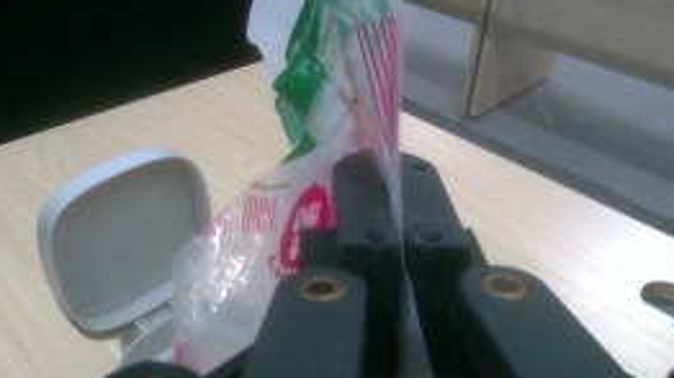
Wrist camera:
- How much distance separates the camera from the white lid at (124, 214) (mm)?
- 233 millimetres
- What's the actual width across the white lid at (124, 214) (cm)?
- 7.4 centimetres
